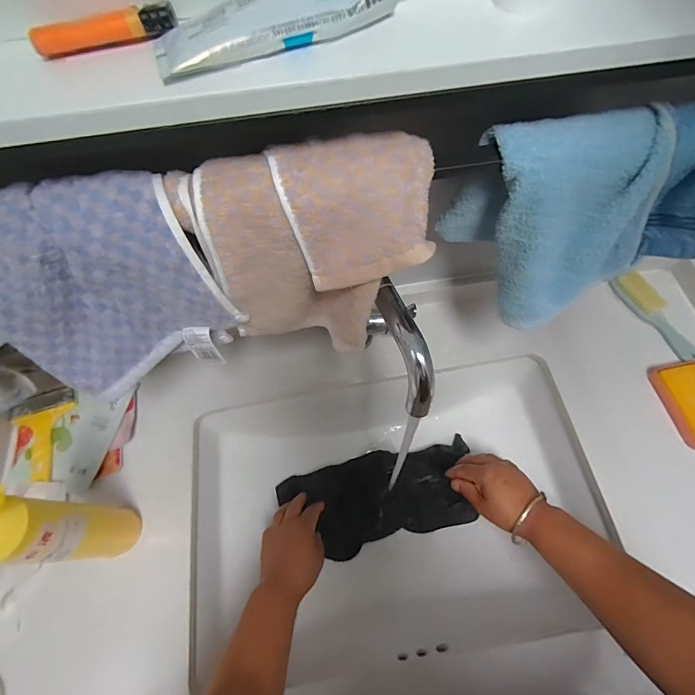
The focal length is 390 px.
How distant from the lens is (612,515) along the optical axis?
0.48 metres

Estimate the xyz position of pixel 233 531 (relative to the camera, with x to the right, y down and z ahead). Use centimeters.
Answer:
(-16.9, 27.2, 57.7)

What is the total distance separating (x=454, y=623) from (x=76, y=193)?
64.0cm

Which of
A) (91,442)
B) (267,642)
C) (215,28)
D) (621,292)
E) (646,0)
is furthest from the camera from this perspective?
(621,292)

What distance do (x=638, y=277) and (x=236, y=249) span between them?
598 millimetres

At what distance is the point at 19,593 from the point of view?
46.7 cm

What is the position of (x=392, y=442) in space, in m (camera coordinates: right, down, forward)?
(0.078, 0.165, 0.679)

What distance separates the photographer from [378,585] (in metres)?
0.56

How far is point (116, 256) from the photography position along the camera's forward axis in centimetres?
28.5

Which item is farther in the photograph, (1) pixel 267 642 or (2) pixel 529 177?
(1) pixel 267 642

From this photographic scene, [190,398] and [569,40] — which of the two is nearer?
[569,40]

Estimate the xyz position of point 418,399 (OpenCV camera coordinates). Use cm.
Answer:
(6.2, 4.6, 34.5)

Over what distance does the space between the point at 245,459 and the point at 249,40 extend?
542mm

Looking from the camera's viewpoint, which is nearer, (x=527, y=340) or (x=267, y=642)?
(x=267, y=642)

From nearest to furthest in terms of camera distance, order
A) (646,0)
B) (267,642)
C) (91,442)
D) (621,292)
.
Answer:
(646,0), (267,642), (91,442), (621,292)

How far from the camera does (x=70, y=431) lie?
0.54 m

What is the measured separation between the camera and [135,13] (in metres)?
0.23

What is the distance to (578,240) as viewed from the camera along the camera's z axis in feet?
1.11

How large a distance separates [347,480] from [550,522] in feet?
1.00

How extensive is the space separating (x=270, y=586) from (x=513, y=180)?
1.451ft

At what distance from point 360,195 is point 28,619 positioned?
60.9cm

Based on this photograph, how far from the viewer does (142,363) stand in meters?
0.37

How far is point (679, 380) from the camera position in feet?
1.77
